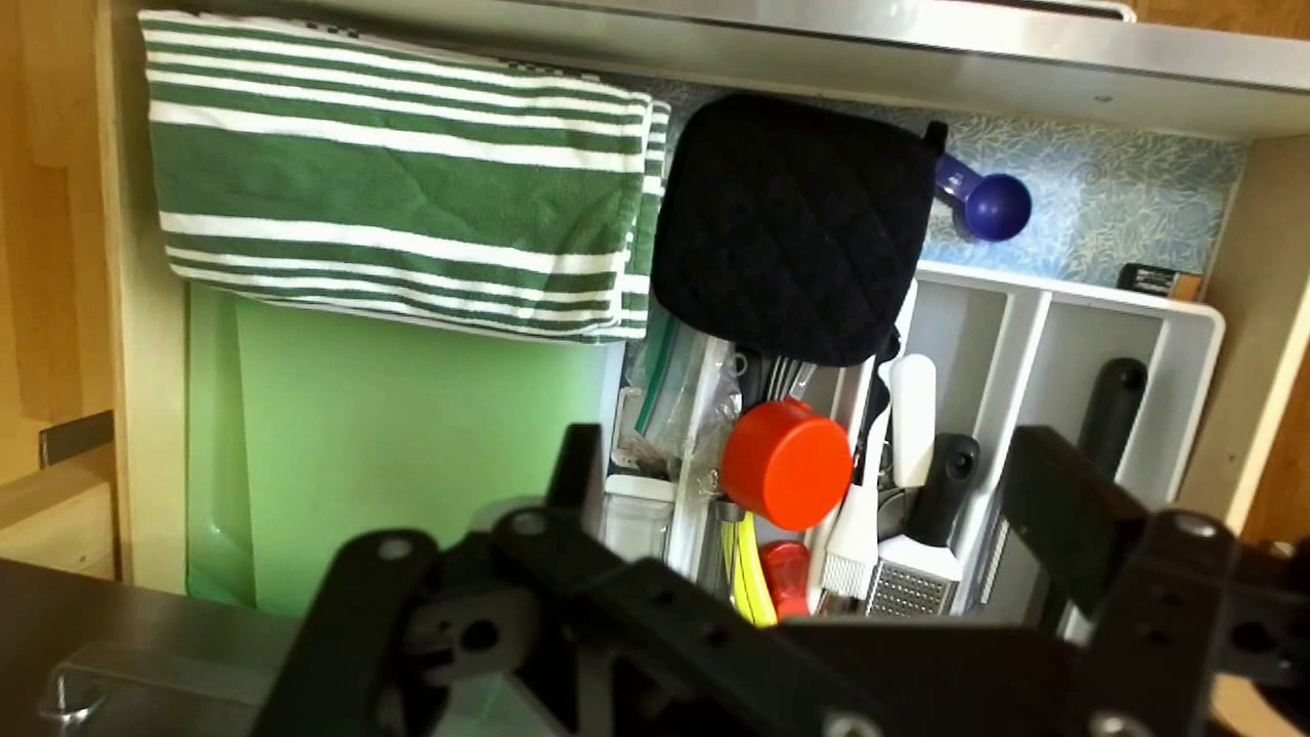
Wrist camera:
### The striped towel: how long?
0.321 m

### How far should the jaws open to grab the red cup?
0.091 m

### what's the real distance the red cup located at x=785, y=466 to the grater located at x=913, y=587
0.171 m

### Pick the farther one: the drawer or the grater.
the grater

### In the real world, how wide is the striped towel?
0.170 m

